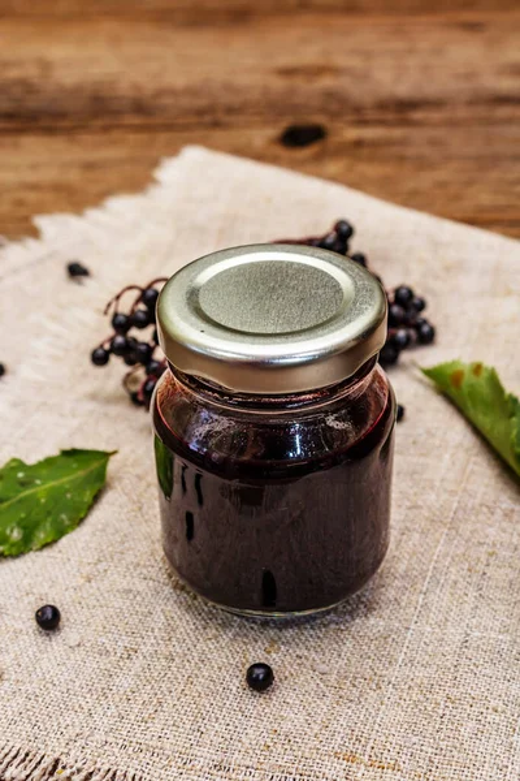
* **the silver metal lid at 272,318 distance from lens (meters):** 0.367
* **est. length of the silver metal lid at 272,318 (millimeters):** 53
